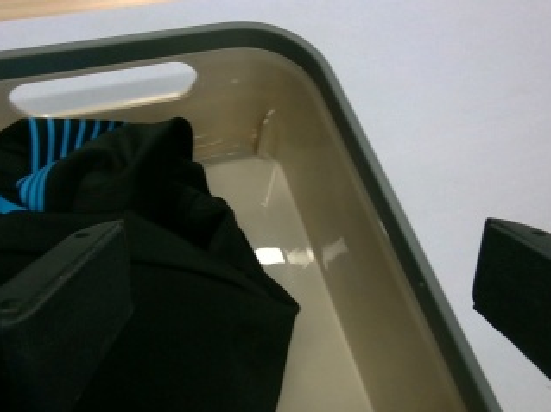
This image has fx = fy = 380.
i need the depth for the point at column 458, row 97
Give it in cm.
29.8 cm
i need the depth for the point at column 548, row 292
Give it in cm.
7.3 cm
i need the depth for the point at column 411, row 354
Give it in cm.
14.7 cm
